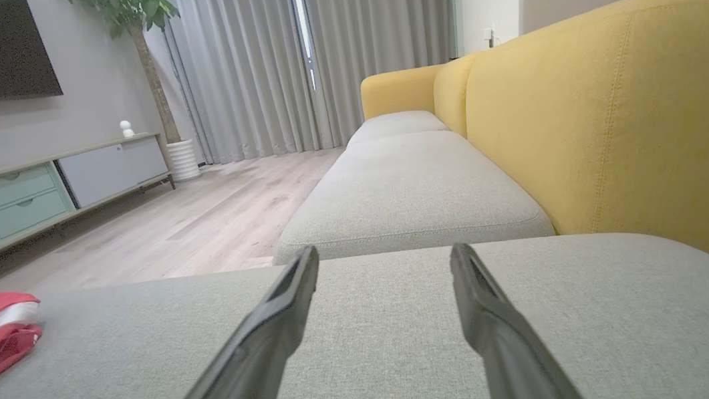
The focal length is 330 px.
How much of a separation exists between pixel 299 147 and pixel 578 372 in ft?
12.123

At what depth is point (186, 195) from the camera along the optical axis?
2.680m

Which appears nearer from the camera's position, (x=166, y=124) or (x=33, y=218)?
(x=33, y=218)

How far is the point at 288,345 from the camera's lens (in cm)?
7.9

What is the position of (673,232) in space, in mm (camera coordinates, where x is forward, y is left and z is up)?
(492, -527, -52)

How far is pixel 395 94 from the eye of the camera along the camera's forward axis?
266.9cm

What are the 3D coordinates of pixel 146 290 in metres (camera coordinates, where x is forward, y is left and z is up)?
(0.476, 0.294, -0.129)

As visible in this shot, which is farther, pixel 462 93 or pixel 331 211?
pixel 462 93

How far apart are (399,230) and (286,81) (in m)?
3.307

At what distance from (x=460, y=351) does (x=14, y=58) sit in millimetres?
2954

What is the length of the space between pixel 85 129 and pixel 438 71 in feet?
8.614

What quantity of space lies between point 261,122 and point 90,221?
187.0 centimetres

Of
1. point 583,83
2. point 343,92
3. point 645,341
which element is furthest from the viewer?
point 343,92

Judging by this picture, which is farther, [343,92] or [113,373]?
[343,92]

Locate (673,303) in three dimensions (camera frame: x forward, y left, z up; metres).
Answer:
(0.271, -0.298, -0.095)

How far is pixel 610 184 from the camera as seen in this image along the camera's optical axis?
501mm

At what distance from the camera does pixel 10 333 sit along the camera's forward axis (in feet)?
1.172

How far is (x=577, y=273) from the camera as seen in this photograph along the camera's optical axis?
1.114 ft

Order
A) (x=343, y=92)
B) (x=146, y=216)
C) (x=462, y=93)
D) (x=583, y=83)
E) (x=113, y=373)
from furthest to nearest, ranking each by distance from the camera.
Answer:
(x=343, y=92), (x=146, y=216), (x=462, y=93), (x=583, y=83), (x=113, y=373)

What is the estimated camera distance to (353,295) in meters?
0.363

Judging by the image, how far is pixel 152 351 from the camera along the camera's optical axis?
0.327 metres

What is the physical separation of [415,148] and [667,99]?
748 millimetres

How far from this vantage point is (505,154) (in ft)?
3.070
